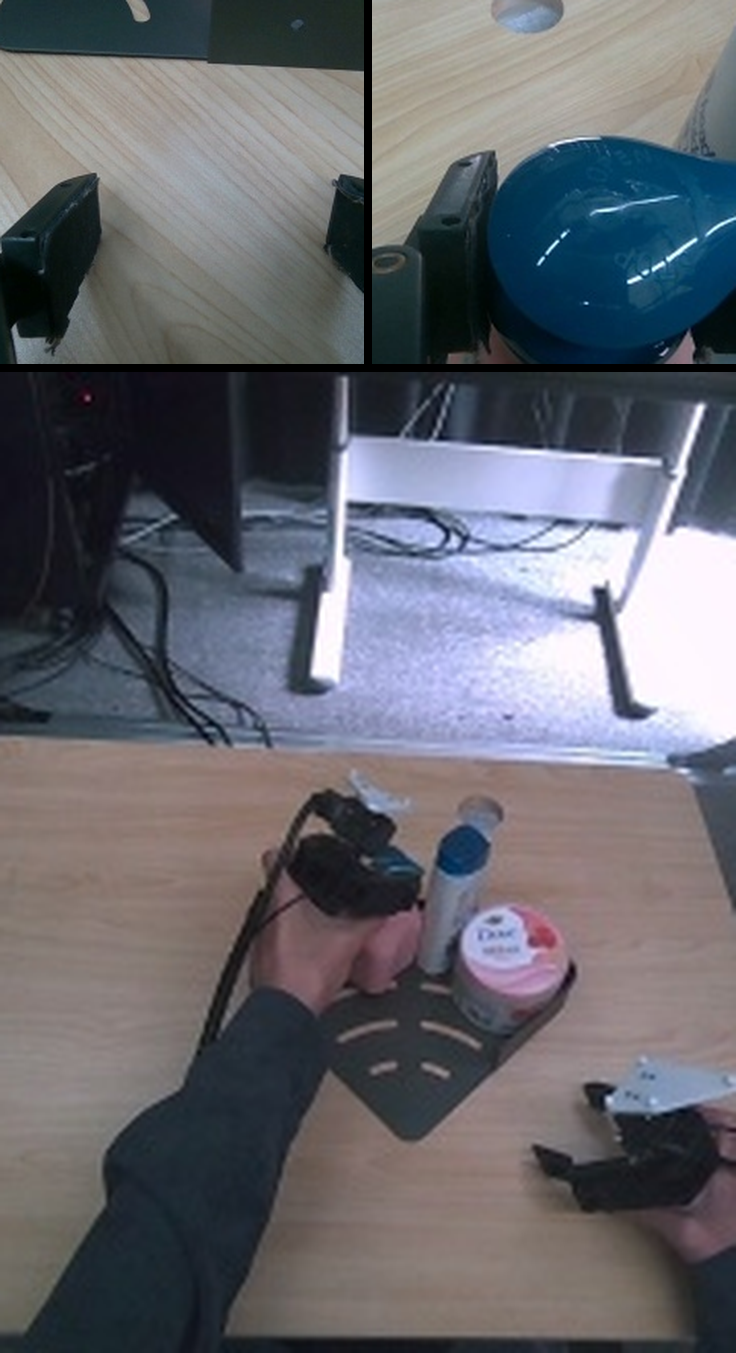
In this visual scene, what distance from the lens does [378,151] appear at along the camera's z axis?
0.795 feet

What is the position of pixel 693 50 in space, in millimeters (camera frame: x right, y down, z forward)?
(91, -86, 293)

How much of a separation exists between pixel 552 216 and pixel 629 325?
21mm

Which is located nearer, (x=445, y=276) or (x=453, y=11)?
(x=445, y=276)

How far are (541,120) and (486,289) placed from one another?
7.11 inches

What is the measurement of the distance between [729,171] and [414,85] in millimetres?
228

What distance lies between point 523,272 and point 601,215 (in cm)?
1.6

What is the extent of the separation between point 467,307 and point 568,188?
0.089ft

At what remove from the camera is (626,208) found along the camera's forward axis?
74mm

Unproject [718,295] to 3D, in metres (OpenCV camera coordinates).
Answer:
(0.027, 0.018, 0.073)

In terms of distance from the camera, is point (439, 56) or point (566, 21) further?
point (566, 21)

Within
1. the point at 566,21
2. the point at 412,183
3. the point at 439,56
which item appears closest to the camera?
the point at 412,183

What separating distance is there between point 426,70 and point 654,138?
0.144 metres

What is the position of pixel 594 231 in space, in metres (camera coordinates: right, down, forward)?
(0.007, 0.008, 0.073)

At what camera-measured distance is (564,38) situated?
292mm

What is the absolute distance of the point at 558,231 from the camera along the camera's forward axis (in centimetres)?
7.4

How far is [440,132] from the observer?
0.251 meters

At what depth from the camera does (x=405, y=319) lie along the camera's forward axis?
6.0 cm

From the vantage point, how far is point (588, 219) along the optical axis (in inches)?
2.92

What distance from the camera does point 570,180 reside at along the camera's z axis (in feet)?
0.259

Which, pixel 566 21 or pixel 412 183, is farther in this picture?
pixel 566 21

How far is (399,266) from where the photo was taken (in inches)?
2.81

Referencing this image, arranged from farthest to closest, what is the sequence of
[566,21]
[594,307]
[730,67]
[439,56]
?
[566,21] > [439,56] > [730,67] > [594,307]
